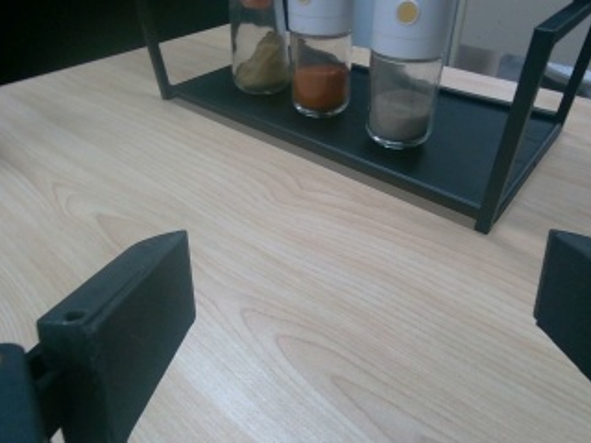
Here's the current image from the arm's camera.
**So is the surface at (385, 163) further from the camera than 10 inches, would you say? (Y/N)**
Y

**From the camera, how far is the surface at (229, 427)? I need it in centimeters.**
Seen from the camera, the surface at (229, 427) lies at a depth of 19.3 centimeters.

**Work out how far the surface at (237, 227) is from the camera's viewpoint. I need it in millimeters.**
The depth of the surface at (237, 227) is 317 millimeters.

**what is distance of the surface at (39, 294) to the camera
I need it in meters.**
The distance between the lens and the surface at (39, 294) is 0.283 meters.

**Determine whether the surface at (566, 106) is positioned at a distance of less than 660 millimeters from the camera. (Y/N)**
Y

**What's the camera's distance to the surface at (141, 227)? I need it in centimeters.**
From the viewpoint of this photo, the surface at (141, 227) is 33.1 centimeters away.

